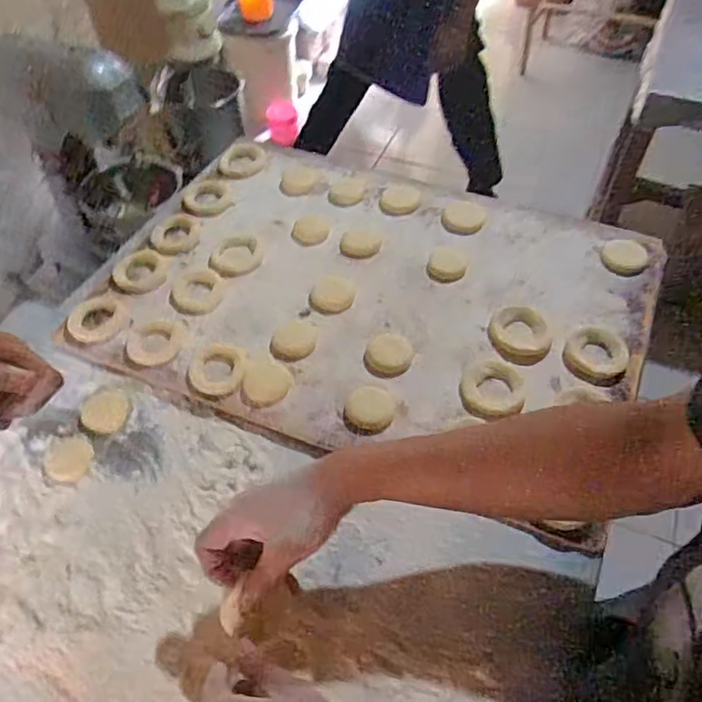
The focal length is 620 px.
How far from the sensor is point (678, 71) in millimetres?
1533

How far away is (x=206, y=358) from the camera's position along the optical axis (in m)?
0.672

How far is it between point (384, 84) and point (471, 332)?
1633 mm

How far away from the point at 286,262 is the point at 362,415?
0.243m

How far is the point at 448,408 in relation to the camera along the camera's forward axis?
2.085 ft

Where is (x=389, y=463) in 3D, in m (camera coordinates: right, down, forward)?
(0.029, 0.086, 0.474)

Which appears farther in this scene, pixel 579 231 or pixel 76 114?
pixel 76 114

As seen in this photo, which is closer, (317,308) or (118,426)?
(118,426)

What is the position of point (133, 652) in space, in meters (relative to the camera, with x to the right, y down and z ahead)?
(-0.171, 0.238, 0.491)

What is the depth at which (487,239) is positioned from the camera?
0.784 meters

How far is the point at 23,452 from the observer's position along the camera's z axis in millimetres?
611

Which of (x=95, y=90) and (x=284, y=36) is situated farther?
(x=284, y=36)

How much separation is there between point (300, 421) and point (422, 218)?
342 mm

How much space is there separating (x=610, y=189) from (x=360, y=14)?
2.803ft

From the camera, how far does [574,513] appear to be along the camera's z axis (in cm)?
46.4

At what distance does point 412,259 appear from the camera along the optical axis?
0.765 metres

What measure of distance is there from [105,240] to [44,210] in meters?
0.290

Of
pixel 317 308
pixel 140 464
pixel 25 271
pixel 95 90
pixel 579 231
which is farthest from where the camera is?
pixel 25 271

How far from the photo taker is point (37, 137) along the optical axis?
1.699 meters

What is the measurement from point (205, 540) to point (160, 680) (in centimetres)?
11.7

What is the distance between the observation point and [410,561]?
540mm

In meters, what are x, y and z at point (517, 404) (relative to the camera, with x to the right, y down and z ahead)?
(0.167, 0.054, 0.624)

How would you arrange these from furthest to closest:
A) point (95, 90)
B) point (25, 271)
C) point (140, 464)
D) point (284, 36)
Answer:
point (284, 36) → point (25, 271) → point (95, 90) → point (140, 464)
